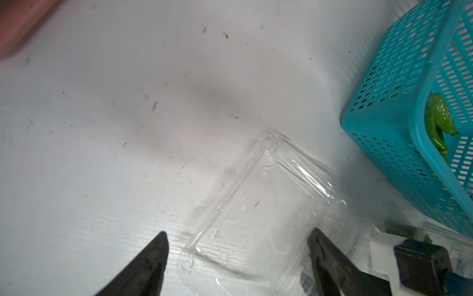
Operator: For someone standing behind the camera and looking the same way, is the turquoise basket at (393,127) to their right or left?
a: left b: right
Robot: b: right
Operator: Would the centre of the photo get closer to the turquoise basket at (393,127) if the turquoise basket at (393,127) were nudged slightly rightward?
a: no b: yes
Robot: a: no
